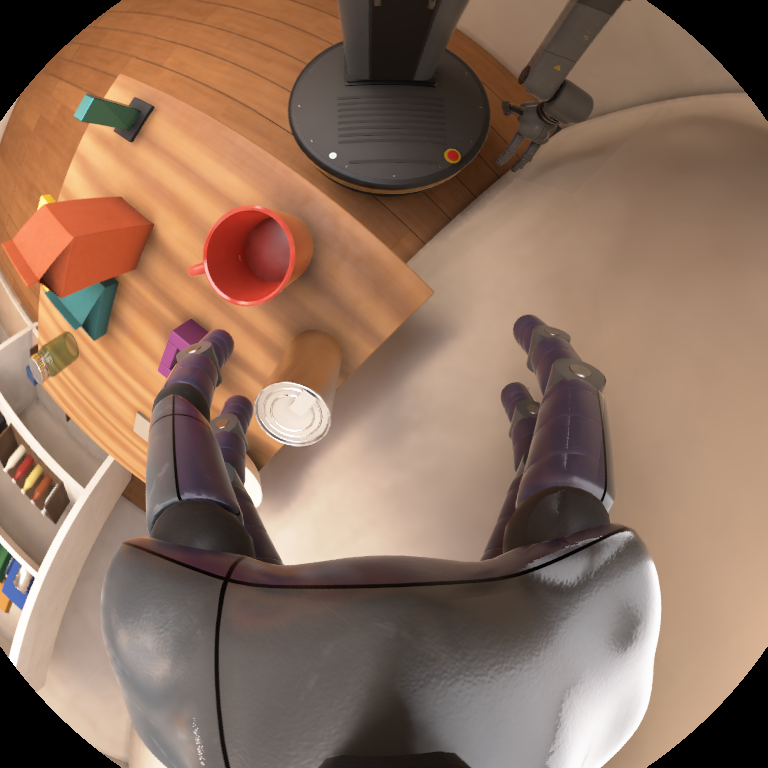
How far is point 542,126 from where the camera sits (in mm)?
339

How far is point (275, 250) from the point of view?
0.26 meters

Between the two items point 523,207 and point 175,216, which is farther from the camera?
point 523,207

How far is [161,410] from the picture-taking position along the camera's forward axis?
6.5 cm

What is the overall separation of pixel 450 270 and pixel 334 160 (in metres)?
0.46

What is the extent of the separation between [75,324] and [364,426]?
459mm

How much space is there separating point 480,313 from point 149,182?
1.554 feet

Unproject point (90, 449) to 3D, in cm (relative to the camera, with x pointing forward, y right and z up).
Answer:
(137.8, -247.4, -55.2)

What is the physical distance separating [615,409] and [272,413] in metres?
0.26

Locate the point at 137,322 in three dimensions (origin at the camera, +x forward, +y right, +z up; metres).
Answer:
(0.283, -0.350, 0.087)

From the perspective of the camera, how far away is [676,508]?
0.08 m

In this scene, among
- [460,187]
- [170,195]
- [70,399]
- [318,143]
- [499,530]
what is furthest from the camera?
[460,187]

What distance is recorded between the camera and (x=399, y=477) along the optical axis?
28.2 cm

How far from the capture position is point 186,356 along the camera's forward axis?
102 mm

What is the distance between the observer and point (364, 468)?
0.35 meters

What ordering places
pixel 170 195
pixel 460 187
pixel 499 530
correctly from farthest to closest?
pixel 460 187 → pixel 170 195 → pixel 499 530

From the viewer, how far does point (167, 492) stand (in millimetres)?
41

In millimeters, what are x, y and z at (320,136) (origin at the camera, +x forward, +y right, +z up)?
(544, -174, 680)

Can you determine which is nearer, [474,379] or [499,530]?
[499,530]

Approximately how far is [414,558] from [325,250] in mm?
291

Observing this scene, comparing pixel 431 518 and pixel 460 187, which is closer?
pixel 431 518

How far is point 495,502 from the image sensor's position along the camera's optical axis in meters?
0.18

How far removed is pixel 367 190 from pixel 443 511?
0.85 m
